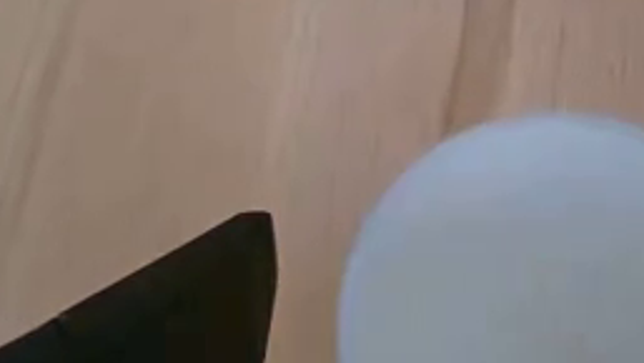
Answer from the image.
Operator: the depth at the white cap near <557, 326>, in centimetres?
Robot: roughly 8.0 centimetres
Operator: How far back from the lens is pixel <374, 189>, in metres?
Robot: roughly 0.154 metres
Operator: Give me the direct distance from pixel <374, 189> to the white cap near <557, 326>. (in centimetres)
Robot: roughly 7.6 centimetres
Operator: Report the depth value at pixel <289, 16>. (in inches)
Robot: roughly 6.5 inches
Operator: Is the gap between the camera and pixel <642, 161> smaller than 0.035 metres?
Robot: nope
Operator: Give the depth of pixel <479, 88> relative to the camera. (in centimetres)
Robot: roughly 15.4 centimetres
